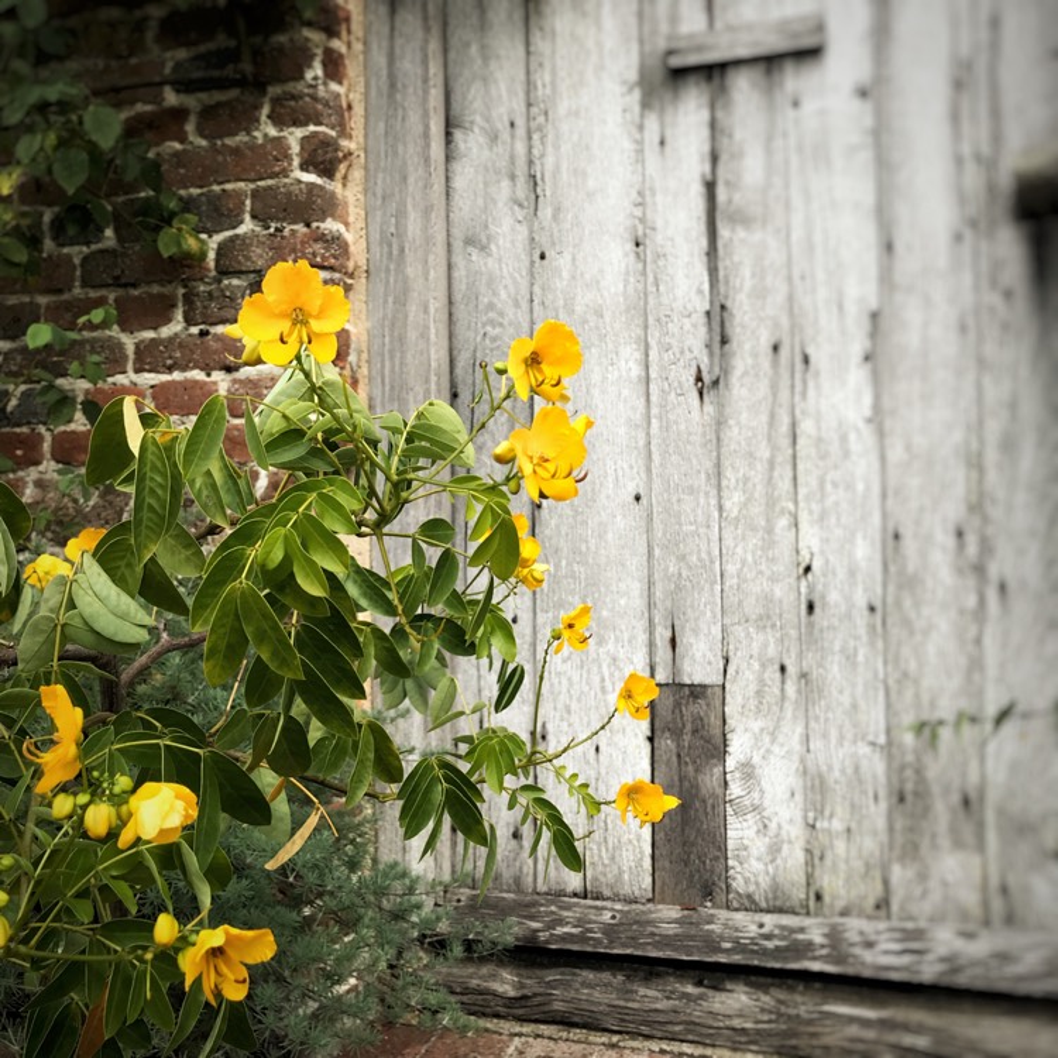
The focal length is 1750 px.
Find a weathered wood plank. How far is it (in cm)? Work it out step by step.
Location: (697, 792)
Edge pixels: (689, 687), (694, 904)
Span in the image = √((694 - 689)² + (904 - 687)²) = 217 px
Real span ≈ 34.5 cm
Depth = focal length · real span / span in the image = 1750 · 34.5 / 217 = 278.2 cm
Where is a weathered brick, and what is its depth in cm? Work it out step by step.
Location: (282, 250)
Edge pixels: (217, 254), (349, 247)
Span in the image = √((349 - 217)² + (254 - 247)²) = 132 px
Real span ≈ 22.6 cm
Depth = focal length · real span / span in the image = 1750 · 22.6 / 132 = 299.6 cm
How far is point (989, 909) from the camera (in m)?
1.461
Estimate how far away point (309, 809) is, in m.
2.715
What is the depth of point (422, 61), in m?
2.995
